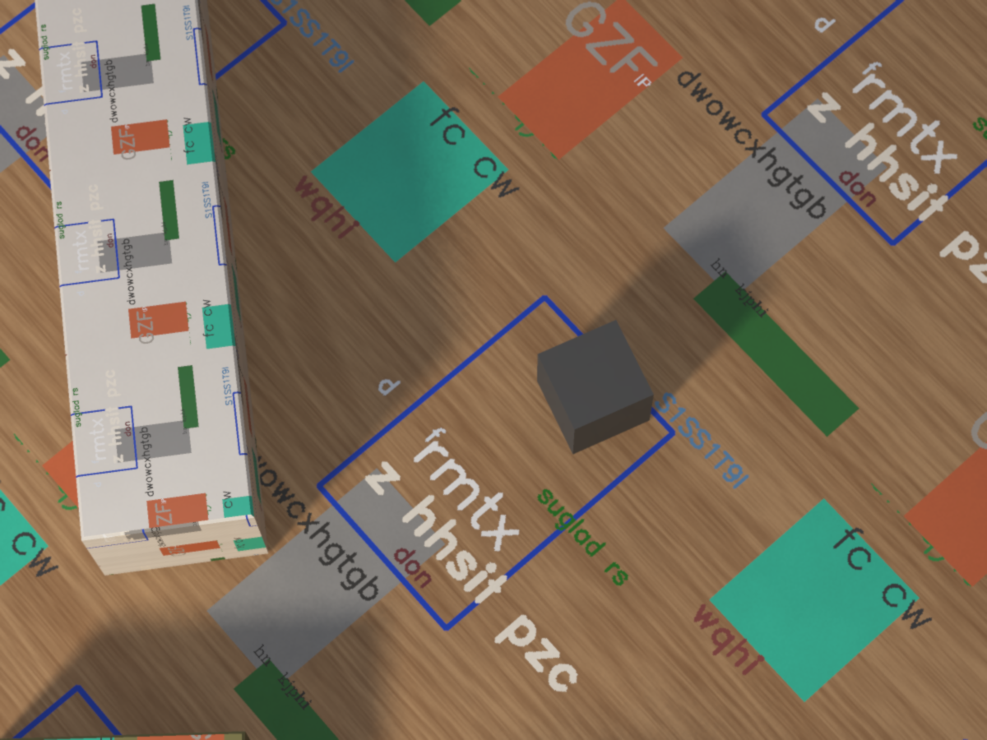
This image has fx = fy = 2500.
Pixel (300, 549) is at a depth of seven hundred twenty-seven millimetres.
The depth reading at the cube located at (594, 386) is seven hundred fifteen millimetres.
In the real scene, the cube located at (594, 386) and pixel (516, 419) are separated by thirty-four millimetres, point to point.
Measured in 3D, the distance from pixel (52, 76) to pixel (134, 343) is eighty-seven millimetres.
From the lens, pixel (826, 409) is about seven hundred thirty-nine millimetres away.
